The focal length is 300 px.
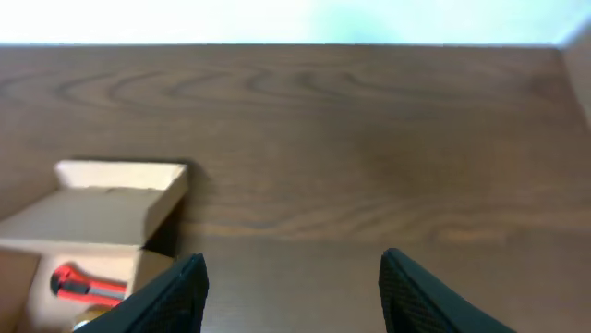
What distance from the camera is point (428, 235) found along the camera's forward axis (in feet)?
1.373

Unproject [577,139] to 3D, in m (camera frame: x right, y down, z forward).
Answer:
(0.453, -0.041, 0.473)

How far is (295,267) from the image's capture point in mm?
405

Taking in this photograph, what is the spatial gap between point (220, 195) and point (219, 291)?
0.434 ft

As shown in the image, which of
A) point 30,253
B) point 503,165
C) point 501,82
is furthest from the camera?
point 501,82

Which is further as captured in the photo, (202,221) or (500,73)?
(500,73)

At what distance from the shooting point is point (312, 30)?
0.522 metres

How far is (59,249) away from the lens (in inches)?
12.98

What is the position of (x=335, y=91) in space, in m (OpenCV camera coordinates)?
(0.073, -0.126, 0.513)

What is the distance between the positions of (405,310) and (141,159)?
0.478m

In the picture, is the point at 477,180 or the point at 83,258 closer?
the point at 83,258

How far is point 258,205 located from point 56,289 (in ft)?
0.938

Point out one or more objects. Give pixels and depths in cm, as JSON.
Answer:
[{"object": "container", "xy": [112, 208], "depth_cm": 39.3}]

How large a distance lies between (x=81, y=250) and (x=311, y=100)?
14.89 inches

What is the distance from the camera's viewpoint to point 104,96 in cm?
51.4

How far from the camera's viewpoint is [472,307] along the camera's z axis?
5.8cm

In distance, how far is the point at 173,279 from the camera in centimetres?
7.4

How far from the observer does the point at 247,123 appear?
491 mm
